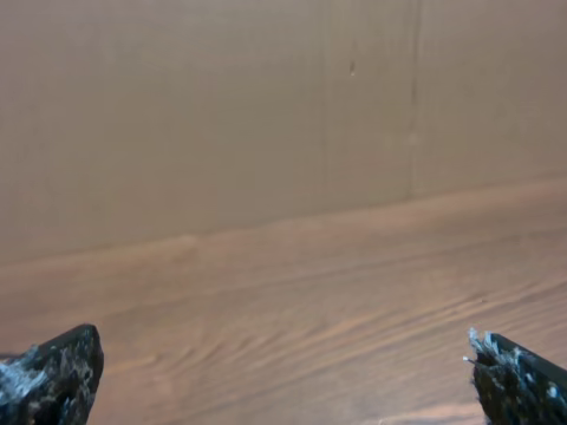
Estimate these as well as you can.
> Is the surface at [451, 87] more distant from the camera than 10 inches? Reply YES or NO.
YES
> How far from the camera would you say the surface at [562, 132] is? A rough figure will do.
26 inches
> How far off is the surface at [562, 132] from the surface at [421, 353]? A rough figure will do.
21 inches
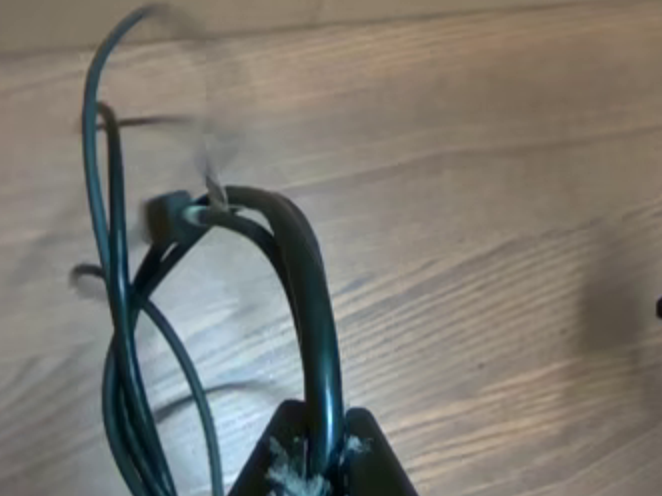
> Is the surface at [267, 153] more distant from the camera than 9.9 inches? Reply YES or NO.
YES
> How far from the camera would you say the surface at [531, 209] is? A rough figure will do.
25 inches
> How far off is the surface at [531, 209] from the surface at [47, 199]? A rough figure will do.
17 inches
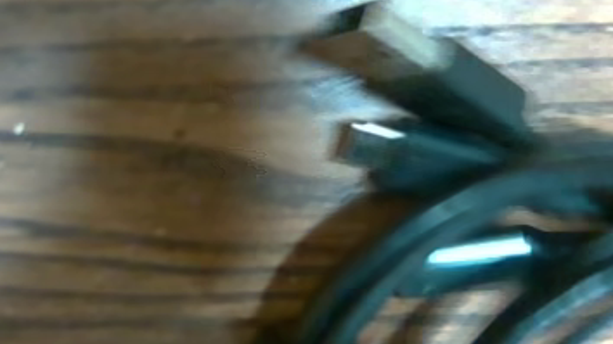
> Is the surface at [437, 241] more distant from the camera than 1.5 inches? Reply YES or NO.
YES
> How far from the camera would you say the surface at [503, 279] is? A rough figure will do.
4 inches
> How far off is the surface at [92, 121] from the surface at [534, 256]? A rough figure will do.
3 inches
